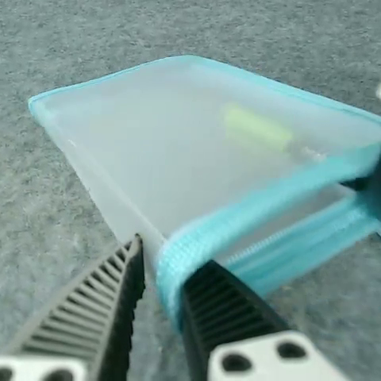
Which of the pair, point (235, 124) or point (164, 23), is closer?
point (235, 124)

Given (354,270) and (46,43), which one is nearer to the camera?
(354,270)

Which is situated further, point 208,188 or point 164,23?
point 164,23

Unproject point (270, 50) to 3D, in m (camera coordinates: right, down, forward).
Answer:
(0.069, -0.119, 0.308)

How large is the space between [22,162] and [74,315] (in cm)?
18.5

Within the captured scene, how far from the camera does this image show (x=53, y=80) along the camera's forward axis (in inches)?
11.62

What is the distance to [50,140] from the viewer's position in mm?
255

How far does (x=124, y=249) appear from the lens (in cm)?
11.6

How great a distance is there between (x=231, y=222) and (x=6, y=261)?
5.97 inches

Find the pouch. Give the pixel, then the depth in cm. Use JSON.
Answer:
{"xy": [174, 135], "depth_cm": 21.4}

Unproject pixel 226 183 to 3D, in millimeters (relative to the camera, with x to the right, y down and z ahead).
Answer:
(19, -4, 186)

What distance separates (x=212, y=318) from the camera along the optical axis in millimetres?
86

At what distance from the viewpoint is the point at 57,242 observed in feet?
0.693

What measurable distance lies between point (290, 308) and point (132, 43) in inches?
10.22

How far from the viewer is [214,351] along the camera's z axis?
3.02 inches

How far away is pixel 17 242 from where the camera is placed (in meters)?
0.211

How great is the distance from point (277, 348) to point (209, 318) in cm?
1.8

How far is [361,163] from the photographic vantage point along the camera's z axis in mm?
130
